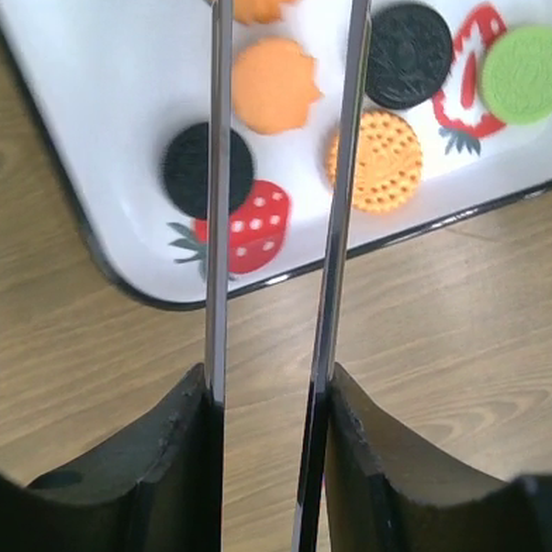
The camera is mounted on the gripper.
> If this image were displayed mirrored, would the part of the tray at (x=107, y=44) show up on the left or right half?
right
> When the tray at (x=107, y=44) is dragged toward the photo's centre, which side of it leads, left or right?
right
> Which side edge of the image is the black cookie at (x=411, y=45) not close to, left or right?
left
> Which side of the gripper, from the camera's view, would an incorrect description put the orange cookie at (x=389, y=154) on, left or right?
left
